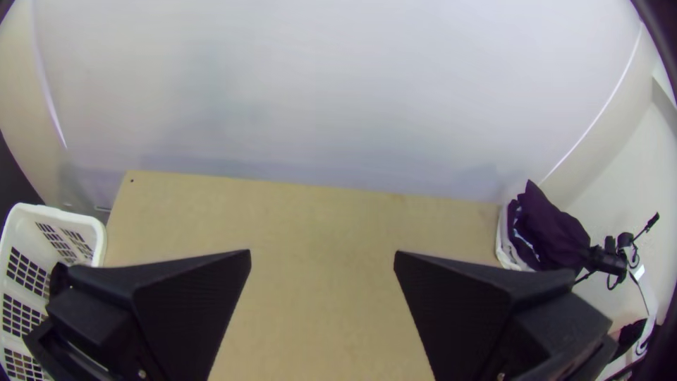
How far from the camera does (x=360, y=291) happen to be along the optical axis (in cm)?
38.4

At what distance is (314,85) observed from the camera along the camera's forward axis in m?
0.441

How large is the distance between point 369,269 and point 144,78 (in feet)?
1.918

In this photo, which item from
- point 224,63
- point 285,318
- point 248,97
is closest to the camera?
point 285,318

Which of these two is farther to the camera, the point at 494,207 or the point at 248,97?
the point at 494,207

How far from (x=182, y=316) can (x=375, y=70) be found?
1.587 ft

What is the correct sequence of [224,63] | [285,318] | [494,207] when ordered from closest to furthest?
1. [285,318]
2. [224,63]
3. [494,207]

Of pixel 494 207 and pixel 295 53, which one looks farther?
pixel 494 207

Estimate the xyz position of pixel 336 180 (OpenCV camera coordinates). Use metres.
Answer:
(0.042, -0.041, 0.665)

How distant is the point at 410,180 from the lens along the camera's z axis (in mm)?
699

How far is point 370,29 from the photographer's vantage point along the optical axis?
354mm

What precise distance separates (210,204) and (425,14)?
52.5cm

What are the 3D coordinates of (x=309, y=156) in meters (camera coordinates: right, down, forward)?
(-0.030, -0.094, 0.587)

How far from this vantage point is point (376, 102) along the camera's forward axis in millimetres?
484

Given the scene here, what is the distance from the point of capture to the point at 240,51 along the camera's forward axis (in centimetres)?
36.5

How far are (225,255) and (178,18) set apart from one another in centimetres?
43.9

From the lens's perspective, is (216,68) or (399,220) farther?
(399,220)

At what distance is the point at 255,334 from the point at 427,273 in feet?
1.011

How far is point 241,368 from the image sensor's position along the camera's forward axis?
261mm

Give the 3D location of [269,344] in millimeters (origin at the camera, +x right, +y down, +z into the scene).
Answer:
(-74, 214, 296)

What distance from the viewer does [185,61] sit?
355mm

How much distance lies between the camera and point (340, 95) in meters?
0.464

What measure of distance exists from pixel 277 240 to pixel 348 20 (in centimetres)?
40.0
